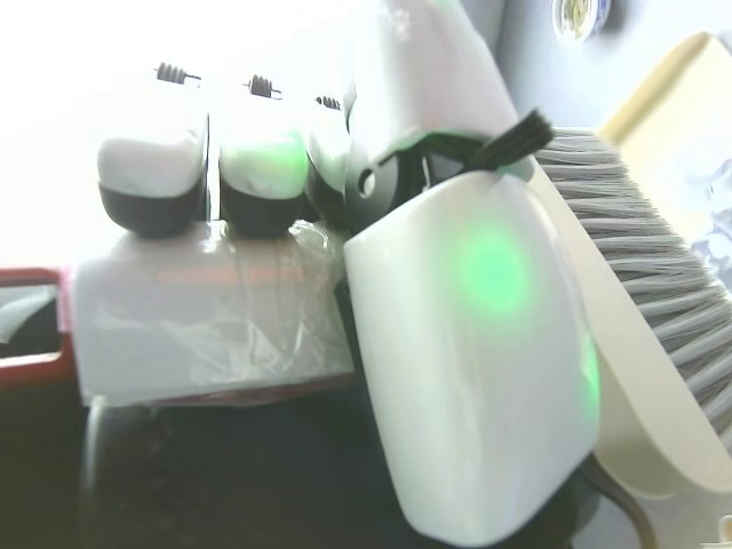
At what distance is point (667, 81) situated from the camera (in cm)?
22.2
